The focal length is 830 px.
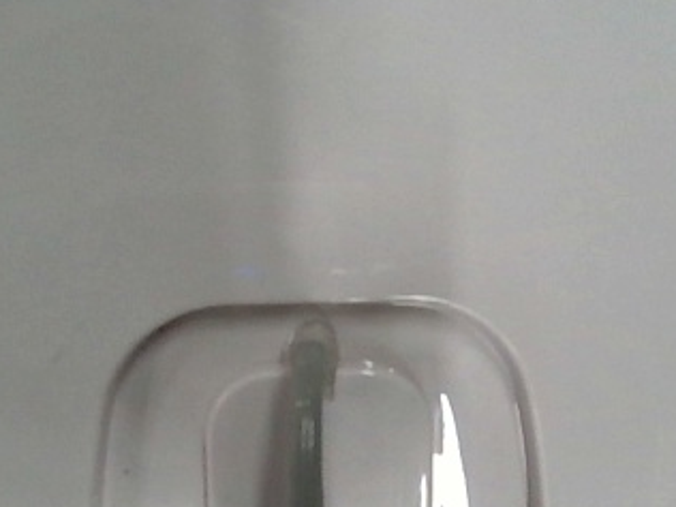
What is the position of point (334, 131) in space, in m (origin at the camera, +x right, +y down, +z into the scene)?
(-0.001, -0.025, 0.176)

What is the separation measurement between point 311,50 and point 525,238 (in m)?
0.06

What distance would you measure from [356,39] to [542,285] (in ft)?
0.21

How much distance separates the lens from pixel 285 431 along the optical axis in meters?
0.18

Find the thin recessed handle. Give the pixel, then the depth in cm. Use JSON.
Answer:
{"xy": [311, 456], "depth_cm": 16.8}

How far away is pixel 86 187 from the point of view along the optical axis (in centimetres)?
17.4

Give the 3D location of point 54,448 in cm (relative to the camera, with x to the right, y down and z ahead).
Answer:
(-6.1, 4.2, 17.6)

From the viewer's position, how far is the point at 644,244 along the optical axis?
0.18m

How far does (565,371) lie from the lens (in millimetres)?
182

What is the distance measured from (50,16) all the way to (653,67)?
0.12 metres

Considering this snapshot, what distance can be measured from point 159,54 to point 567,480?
5.00 inches

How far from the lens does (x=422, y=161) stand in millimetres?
178

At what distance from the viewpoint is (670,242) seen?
7.15 inches

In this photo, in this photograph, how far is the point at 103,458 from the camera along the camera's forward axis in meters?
0.18

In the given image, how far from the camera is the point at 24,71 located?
173 millimetres
